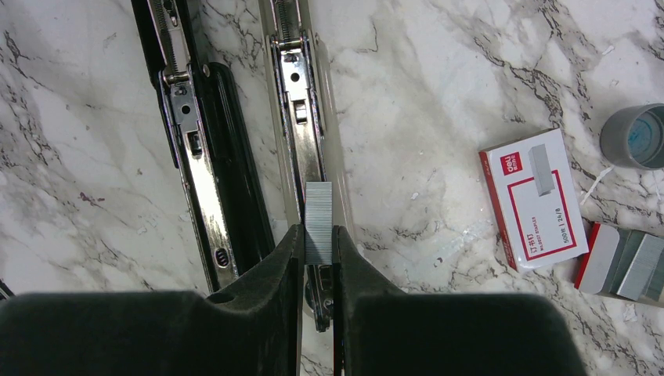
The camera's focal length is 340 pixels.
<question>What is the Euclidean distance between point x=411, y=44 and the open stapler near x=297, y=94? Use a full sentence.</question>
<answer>The estimated distance from the open stapler near x=297, y=94 to point x=411, y=44 is 6.8 centimetres.</answer>
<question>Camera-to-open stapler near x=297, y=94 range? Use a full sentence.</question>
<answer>Looking through the camera, the open stapler near x=297, y=94 is about 15.6 centimetres away.</answer>
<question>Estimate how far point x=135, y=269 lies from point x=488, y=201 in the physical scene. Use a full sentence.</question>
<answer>A string stretched from point x=488, y=201 to point x=135, y=269 would measure 20.4 centimetres.</answer>
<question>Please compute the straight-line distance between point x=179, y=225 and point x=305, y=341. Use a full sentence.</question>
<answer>Measured in 3D, the distance from point x=179, y=225 to point x=305, y=341 is 9.9 centimetres.</answer>
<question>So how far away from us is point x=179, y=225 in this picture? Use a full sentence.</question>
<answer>The estimated depth of point x=179, y=225 from the camera is 19.1 centimetres.</answer>
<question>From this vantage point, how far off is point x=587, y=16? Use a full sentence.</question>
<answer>Point x=587, y=16 lies at roughly 17.2 centimetres from the camera.</answer>
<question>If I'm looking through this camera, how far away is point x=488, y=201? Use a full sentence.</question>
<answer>The distance from the camera to point x=488, y=201 is 18.6 centimetres.</answer>
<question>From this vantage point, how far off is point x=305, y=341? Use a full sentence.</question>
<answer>The camera depth at point x=305, y=341 is 20.0 centimetres.</answer>
